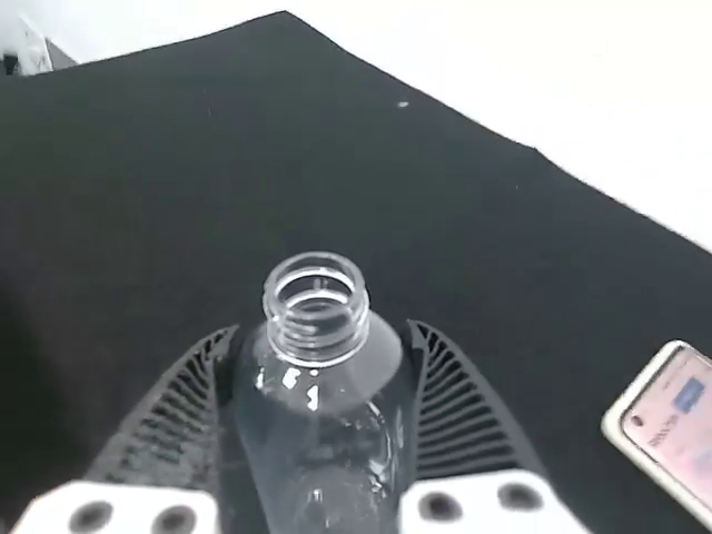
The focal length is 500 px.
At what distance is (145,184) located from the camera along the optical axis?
329 mm

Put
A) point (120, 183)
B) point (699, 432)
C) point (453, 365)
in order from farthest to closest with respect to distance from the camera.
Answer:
point (120, 183) → point (699, 432) → point (453, 365)

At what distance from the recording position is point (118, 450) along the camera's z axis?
88 mm

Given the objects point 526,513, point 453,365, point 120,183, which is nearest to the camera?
point 526,513

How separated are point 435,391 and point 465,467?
2.2cm

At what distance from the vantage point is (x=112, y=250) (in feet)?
0.947

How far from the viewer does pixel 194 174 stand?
33.9 cm

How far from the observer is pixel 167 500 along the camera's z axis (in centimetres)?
7.7

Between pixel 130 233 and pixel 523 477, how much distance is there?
0.272m

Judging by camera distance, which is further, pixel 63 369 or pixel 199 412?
pixel 63 369

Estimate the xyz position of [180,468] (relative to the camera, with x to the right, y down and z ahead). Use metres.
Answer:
(-0.029, 0.036, 0.089)

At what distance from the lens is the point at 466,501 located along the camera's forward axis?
0.077 m

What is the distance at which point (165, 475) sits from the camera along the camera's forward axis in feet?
0.283

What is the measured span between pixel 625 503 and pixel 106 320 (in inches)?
9.92

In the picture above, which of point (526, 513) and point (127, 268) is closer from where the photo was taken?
point (526, 513)

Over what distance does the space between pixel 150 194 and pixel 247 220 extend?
0.216 feet

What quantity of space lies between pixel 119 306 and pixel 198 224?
7.0 centimetres

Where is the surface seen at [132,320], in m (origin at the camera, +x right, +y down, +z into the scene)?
(-0.108, 0.029, 0.256)

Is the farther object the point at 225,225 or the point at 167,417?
the point at 225,225

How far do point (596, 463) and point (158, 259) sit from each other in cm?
24.1

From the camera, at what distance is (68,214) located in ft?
1.010

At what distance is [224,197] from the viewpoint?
326 mm

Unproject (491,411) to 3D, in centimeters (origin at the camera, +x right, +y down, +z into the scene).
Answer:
(2.8, 2.8, 9.8)
